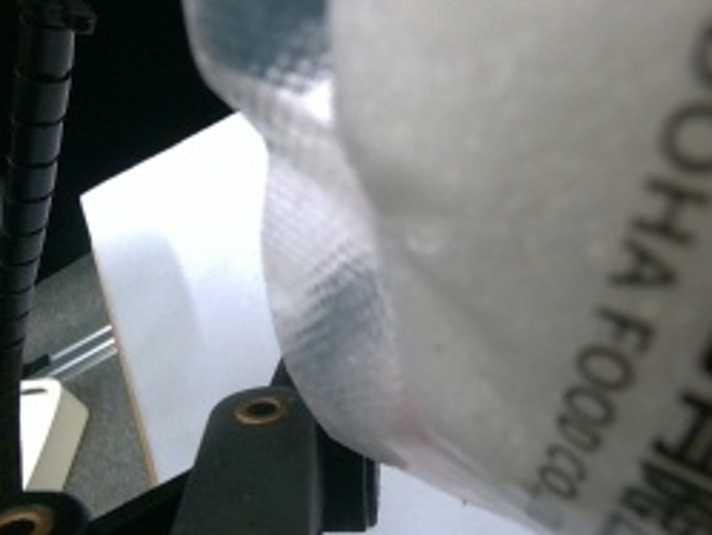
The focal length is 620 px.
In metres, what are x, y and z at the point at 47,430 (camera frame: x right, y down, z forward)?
(-0.503, 0.269, 1.065)

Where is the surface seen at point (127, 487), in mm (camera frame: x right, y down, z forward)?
(-370, 361, 1045)

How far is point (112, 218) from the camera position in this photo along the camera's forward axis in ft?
1.186

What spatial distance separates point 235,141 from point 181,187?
4.1 cm

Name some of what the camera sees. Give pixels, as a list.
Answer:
- bag [670, 224]

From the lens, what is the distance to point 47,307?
1389 mm

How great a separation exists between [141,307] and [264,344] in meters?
0.077

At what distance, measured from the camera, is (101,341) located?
1270 mm

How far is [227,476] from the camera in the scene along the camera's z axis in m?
0.076

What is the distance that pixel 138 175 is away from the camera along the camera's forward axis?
37.7cm

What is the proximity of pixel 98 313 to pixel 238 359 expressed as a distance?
3.761ft

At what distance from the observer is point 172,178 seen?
36.7cm

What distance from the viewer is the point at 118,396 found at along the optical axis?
1.178 m

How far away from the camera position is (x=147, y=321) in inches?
12.09

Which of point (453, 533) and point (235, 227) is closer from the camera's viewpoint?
point (453, 533)

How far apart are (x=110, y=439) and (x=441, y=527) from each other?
1.047m
